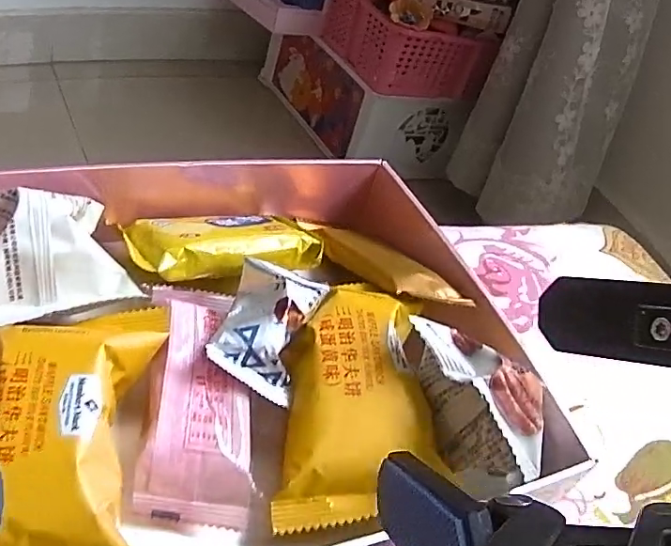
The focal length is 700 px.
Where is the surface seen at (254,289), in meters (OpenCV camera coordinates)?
(-0.032, 0.007, 0.277)

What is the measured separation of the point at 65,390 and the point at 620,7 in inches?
33.77

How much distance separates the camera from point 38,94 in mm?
997

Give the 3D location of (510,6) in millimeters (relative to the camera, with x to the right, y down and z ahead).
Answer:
(251, -358, 887)

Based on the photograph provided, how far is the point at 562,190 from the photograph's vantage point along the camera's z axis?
0.959 m

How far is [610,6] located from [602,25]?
34 millimetres

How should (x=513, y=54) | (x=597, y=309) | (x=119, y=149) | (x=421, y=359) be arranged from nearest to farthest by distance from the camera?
1. (x=597, y=309)
2. (x=421, y=359)
3. (x=513, y=54)
4. (x=119, y=149)

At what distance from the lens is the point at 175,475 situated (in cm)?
22.6

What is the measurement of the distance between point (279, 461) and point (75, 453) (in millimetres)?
84

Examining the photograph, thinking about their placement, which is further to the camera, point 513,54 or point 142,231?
point 513,54

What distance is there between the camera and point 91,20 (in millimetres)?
1063

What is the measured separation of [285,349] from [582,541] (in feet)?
0.630

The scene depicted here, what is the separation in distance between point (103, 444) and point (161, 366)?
0.053m

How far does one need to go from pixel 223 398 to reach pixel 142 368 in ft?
0.106

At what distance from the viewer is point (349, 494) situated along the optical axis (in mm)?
239

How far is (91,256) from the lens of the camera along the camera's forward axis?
0.258m

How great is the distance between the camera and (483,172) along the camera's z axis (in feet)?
3.185

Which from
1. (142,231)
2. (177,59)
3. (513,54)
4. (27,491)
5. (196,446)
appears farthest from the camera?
(177,59)

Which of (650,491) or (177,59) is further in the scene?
(177,59)

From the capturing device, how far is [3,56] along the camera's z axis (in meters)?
1.019

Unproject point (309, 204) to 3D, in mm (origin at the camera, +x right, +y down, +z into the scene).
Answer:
(-14, -36, 371)

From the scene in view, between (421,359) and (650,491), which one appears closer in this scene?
(421,359)

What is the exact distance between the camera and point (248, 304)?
271 mm
